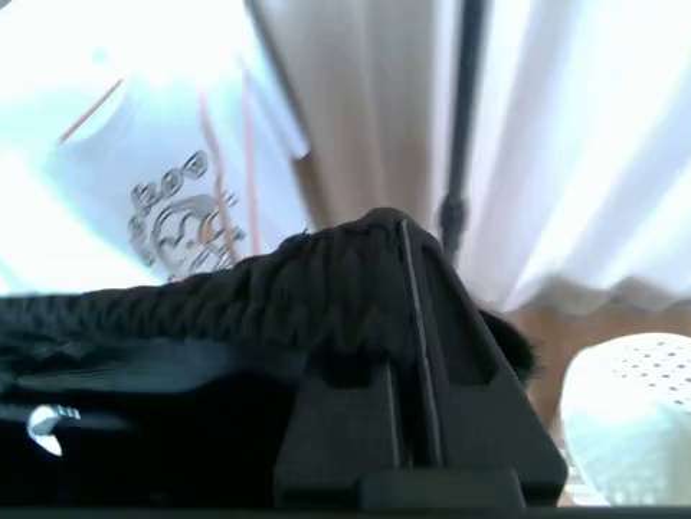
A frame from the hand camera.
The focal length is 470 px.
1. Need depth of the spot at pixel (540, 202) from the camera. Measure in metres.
0.820 metres
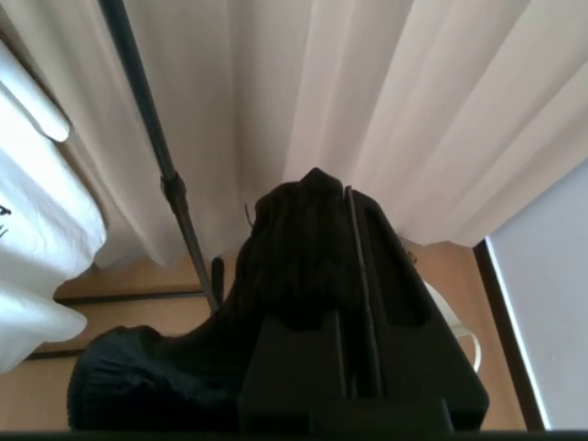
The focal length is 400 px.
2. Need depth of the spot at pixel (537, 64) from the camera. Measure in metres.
0.695 metres
